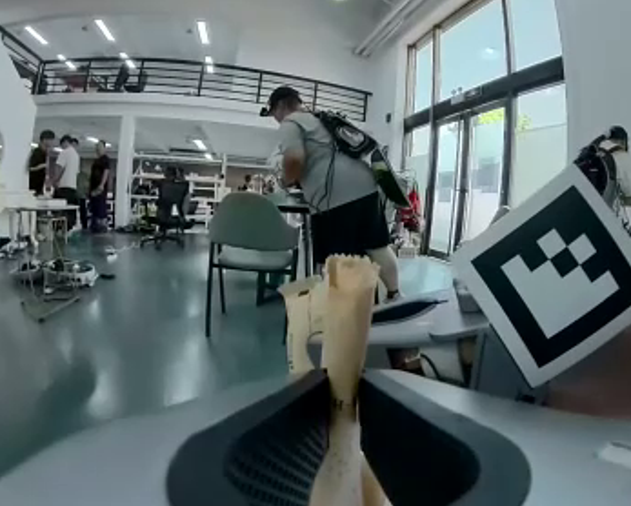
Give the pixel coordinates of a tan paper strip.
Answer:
[344,326]

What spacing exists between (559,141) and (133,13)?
8560 millimetres

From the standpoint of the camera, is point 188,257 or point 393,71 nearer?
point 188,257

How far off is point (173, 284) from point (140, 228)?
354.0 centimetres

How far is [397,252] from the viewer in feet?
14.826

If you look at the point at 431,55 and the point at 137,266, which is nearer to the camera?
the point at 137,266

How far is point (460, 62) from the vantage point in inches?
140.93

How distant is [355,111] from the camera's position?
19.854 feet

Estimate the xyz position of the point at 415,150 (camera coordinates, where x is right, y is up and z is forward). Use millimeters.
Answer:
(1939, 2009, 4902)

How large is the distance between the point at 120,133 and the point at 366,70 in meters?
5.776

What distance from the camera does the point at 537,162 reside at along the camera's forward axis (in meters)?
2.586

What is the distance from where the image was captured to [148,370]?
1.122 m

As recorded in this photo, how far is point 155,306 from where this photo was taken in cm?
180.2

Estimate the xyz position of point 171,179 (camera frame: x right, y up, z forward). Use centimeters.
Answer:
(-204.2, 101.2, 359.7)

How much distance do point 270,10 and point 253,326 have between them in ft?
22.568

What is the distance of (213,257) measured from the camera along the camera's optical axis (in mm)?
1495

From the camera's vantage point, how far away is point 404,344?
137mm

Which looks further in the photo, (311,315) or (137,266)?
(137,266)
